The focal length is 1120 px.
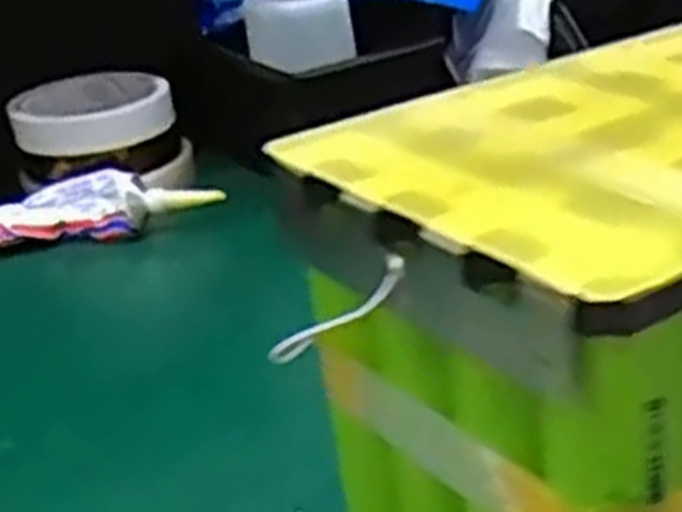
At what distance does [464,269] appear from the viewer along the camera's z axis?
0.243 meters

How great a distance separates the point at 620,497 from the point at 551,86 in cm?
14.5

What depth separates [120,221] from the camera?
637 millimetres

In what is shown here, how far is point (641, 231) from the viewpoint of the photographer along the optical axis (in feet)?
0.764

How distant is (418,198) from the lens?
262mm

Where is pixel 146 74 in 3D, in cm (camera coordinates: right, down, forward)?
(-11.4, -10.8, 70.5)

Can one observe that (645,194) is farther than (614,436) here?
Yes

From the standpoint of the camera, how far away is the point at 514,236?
0.237 m

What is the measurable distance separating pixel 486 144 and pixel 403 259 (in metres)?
0.047

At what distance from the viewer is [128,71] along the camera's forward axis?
2.340ft

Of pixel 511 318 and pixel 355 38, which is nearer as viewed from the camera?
pixel 511 318

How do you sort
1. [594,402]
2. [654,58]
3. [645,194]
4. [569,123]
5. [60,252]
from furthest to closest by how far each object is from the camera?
[60,252] > [654,58] > [569,123] > [645,194] > [594,402]

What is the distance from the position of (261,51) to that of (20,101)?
0.462ft

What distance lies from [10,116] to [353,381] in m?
0.419

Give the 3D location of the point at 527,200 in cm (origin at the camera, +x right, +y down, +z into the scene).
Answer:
(4.3, -1.3, 25.7)

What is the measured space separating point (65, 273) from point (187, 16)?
18.9cm

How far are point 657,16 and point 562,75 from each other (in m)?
0.558

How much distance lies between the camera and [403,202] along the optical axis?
0.861ft

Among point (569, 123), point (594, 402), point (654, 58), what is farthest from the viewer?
point (654, 58)

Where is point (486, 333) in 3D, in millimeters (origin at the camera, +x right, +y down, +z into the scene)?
(32, 17, 241)

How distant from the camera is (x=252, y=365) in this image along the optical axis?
49.8cm

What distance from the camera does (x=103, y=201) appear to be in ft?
2.089
